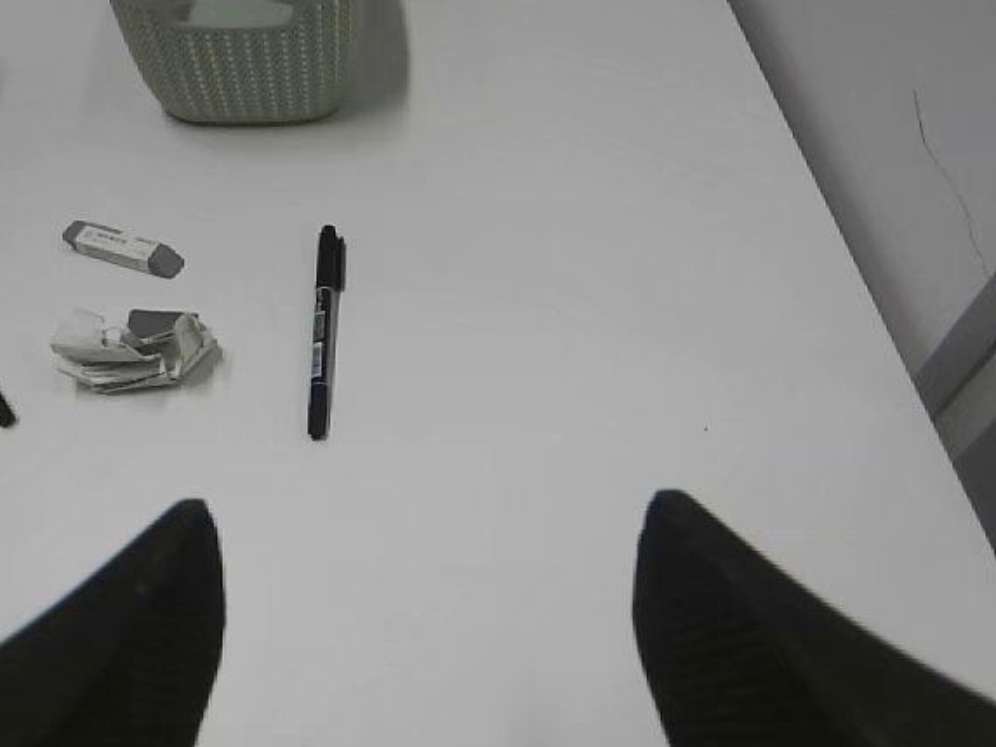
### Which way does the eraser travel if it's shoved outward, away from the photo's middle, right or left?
left

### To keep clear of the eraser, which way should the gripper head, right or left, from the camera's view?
right

